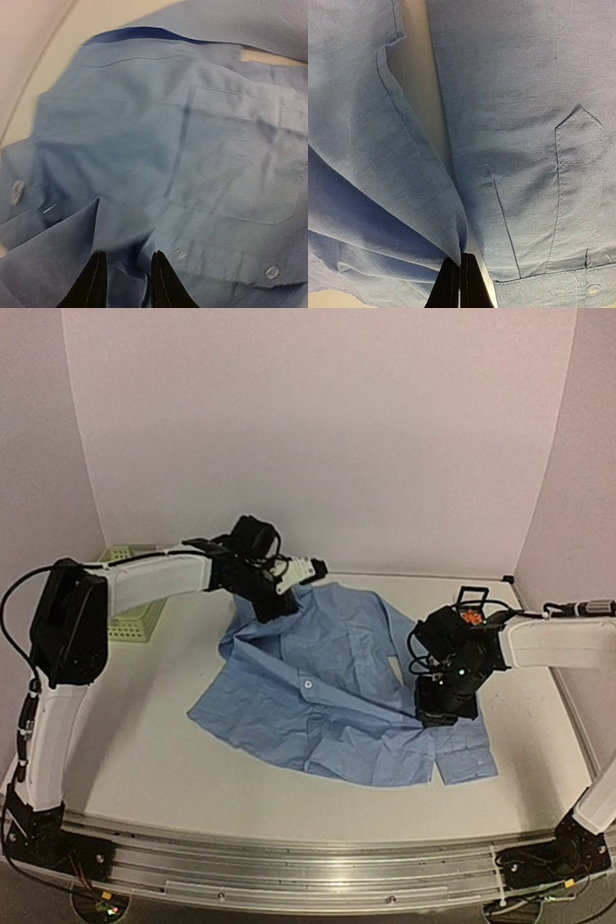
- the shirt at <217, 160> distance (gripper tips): 137 millimetres
